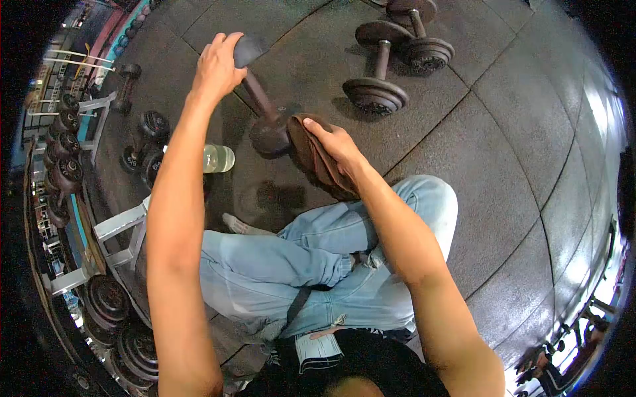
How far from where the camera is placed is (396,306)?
371mm

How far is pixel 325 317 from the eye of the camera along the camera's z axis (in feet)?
1.265

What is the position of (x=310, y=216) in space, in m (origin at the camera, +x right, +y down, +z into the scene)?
(-0.026, 0.045, 0.488)

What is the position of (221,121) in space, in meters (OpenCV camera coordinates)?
(-0.285, -0.219, 0.504)

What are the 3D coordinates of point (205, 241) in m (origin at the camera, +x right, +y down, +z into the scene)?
(-0.244, 0.091, 0.376)

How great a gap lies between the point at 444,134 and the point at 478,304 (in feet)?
1.936

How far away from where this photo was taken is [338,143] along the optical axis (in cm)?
34.5

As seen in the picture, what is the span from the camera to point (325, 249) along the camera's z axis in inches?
18.15

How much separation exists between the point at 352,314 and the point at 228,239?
1.024ft

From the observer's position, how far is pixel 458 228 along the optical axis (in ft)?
1.522

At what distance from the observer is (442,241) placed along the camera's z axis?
0.341 m

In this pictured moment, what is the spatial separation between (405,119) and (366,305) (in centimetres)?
43.9

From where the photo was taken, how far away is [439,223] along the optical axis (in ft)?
1.089

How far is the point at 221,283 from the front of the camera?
361 millimetres

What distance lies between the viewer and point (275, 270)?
417 mm
